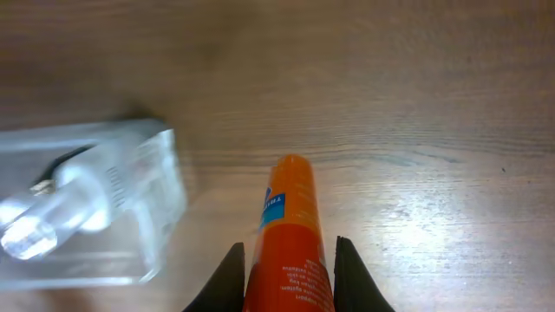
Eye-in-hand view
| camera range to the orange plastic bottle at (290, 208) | 11 cm |
